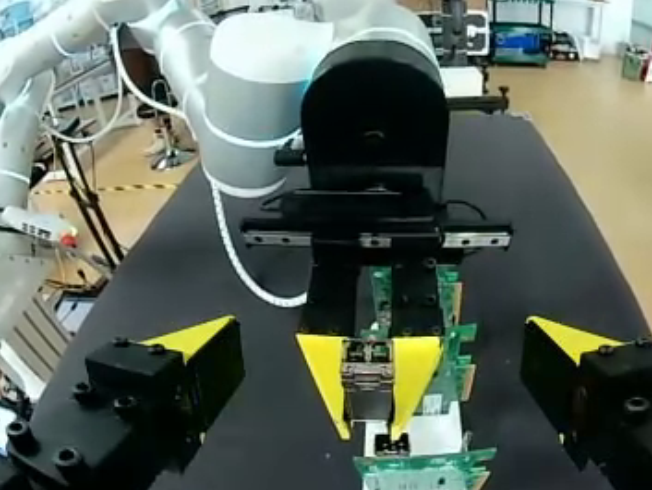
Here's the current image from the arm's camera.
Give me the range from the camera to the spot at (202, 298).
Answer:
around 472 mm
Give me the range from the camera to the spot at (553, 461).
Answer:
around 243 mm
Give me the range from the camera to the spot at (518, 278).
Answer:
around 403 mm
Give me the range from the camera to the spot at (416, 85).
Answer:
around 145 mm
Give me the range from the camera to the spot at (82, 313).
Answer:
around 1054 mm
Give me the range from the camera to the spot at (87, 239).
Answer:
around 2092 mm
